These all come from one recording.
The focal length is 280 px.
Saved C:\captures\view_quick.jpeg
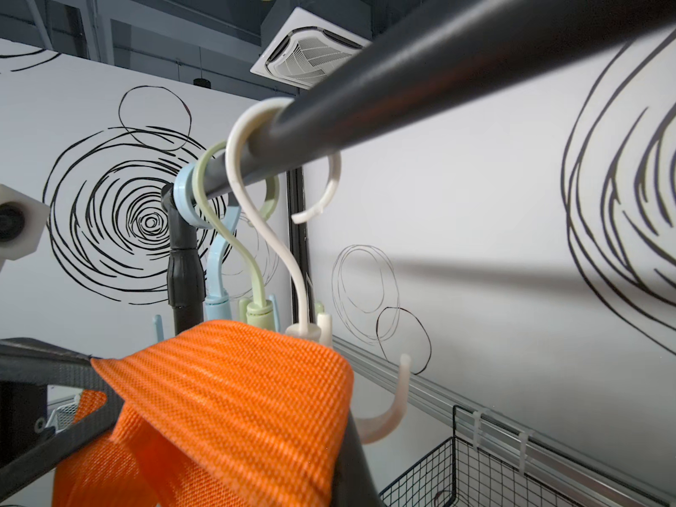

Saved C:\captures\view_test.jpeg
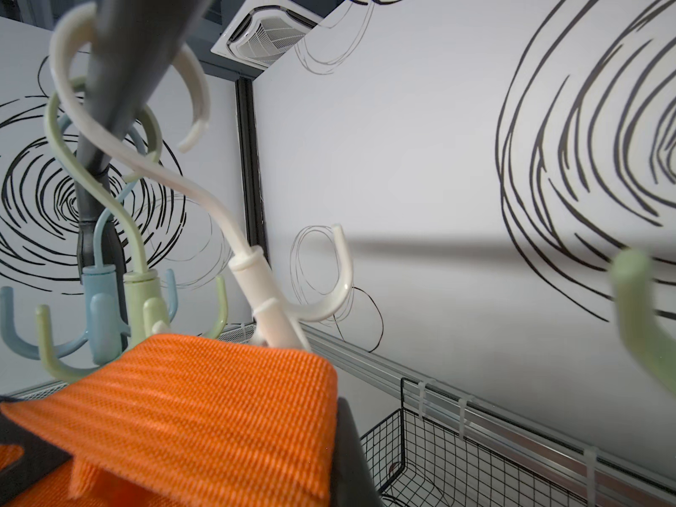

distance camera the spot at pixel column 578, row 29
Around 24.9 centimeters.
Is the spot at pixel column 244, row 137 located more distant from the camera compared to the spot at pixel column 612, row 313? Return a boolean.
True
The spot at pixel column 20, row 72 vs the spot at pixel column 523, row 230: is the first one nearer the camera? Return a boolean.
False
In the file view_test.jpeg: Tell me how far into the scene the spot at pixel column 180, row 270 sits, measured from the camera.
Around 59.0 centimeters.
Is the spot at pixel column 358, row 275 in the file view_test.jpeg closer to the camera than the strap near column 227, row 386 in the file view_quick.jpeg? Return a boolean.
False
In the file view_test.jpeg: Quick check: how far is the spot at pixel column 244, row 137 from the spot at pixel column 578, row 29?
Around 59.1 centimeters.
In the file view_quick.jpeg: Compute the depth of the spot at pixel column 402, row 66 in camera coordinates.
Around 5.5 centimeters.
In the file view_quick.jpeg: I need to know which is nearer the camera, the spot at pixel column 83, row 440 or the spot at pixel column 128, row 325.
The spot at pixel column 83, row 440.
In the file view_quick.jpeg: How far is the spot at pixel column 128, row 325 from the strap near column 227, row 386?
Around 57.8 centimeters.
